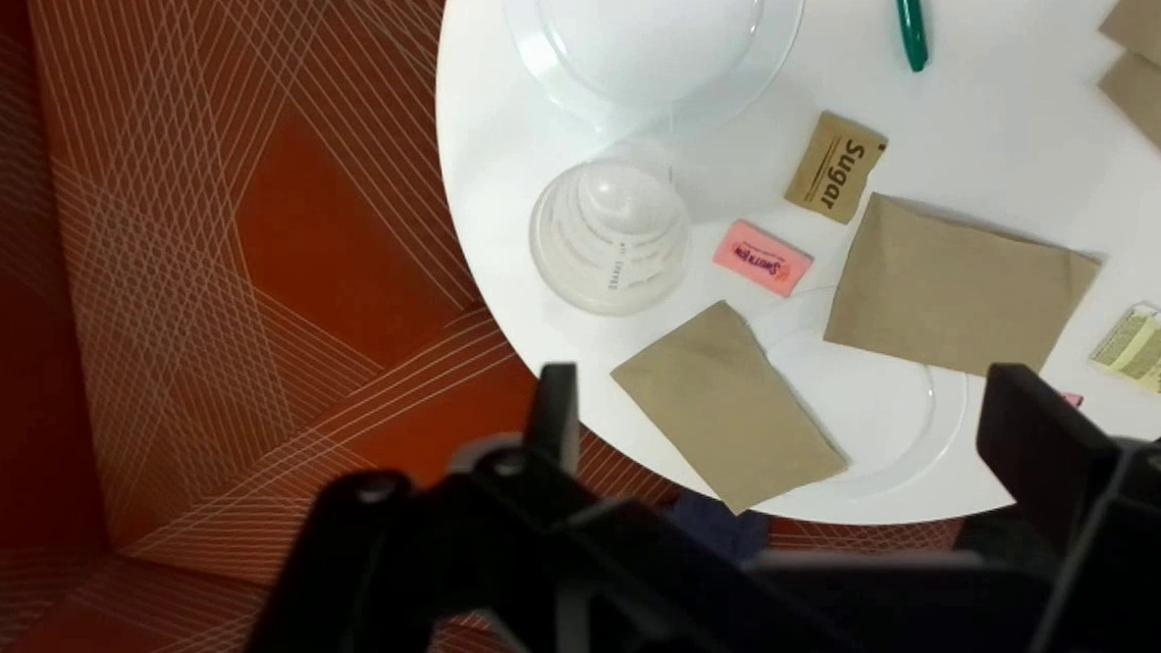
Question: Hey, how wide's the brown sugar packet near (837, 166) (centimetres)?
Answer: 4.5 centimetres

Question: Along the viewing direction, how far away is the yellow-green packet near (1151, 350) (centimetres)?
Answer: 52.4 centimetres

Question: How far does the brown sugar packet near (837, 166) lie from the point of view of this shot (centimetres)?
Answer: 49.4 centimetres

